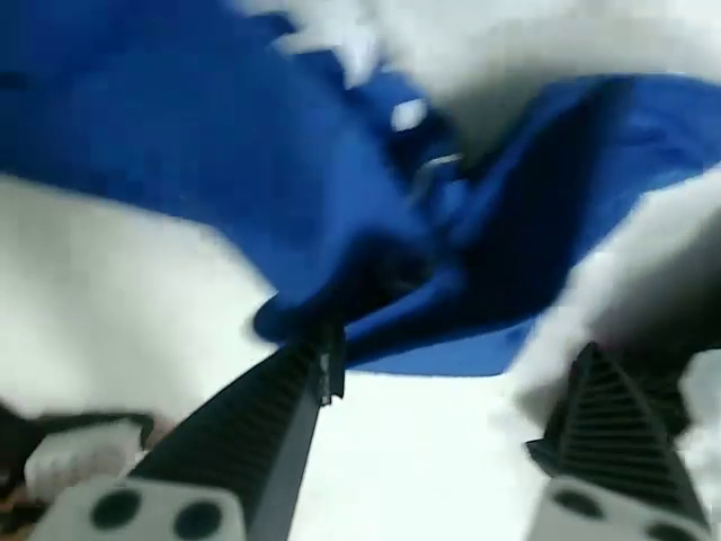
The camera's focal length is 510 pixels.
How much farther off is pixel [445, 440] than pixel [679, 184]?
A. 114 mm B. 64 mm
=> B
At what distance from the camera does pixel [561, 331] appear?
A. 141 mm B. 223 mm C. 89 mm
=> B
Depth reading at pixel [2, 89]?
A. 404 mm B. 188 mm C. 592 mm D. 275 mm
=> B
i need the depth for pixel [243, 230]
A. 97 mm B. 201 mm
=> B
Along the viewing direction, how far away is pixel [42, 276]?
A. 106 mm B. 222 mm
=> B
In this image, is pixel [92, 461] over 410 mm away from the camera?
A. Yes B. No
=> B
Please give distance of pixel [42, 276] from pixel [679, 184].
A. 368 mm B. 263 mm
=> B
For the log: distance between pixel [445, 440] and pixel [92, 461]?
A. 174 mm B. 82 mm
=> A
